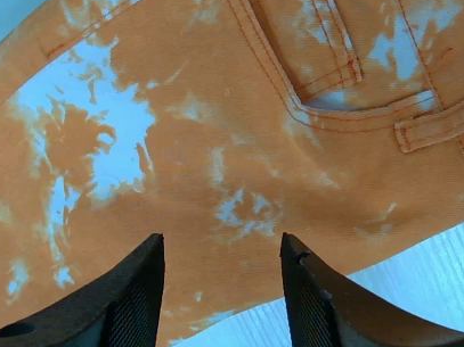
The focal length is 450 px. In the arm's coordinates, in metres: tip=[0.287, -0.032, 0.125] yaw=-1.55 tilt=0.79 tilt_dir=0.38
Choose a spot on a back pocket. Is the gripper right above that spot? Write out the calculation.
Back pocket: at (319, 24)
Spot straight below the gripper: (278, 202)
Offset right in the image ≈ 0.020 m
Offset up in the image ≈ 0.088 m
Image right, in the arm's axes = (cos(yaw), sin(yaw)) = (cos(-1.55), sin(-1.55)) = (0.021, -1.000)
Image up, in the arm's axes = (-sin(yaw), cos(yaw)) = (1.000, 0.021)
Move = offset right * image right + offset up * image up = 0.020 * (0.021, -1.000) + 0.088 * (1.000, 0.021) = (0.088, -0.018) m
Target = tip + move = (0.287, -0.032) + (0.088, -0.018) = (0.375, -0.050) m
Distance to move = sqrt(0.088^2 + (-0.018)^2) = 0.090 m
Lined up (within 0.02 m)? 0.090 >= 0.02, so no
